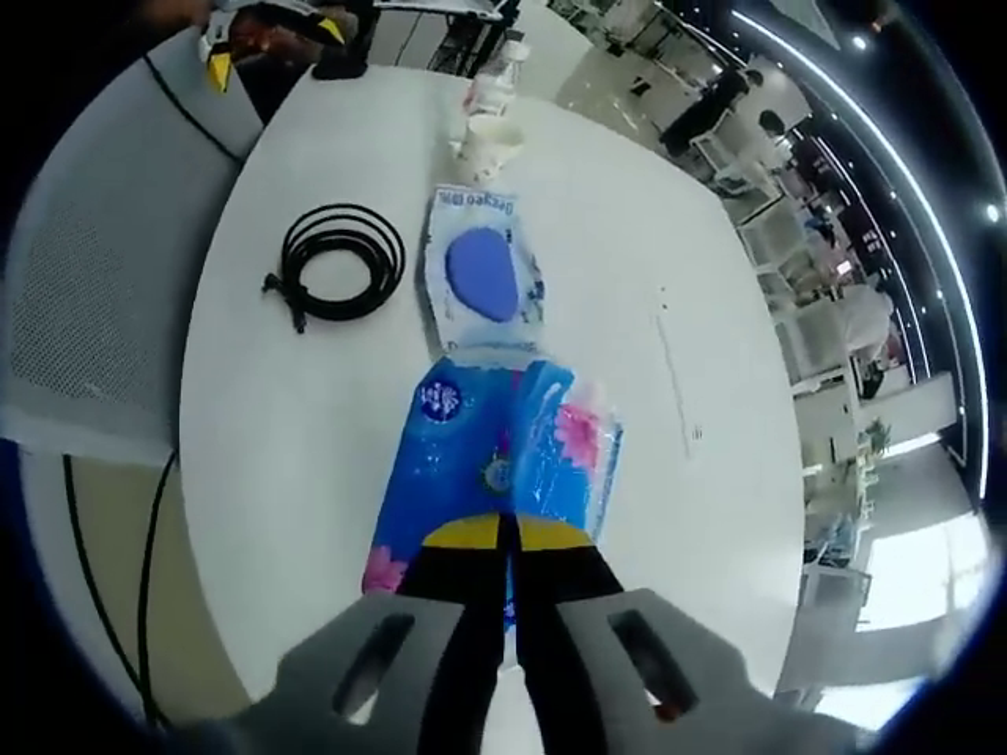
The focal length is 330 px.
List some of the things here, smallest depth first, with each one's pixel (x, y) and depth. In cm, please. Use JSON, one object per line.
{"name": "coiled black cable", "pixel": [359, 230], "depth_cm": 29.2}
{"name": "white paper cup", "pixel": [490, 142], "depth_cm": 30.1}
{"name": "blue white packet", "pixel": [455, 209], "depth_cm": 33.5}
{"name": "white chair", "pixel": [724, 147], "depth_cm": 178.6}

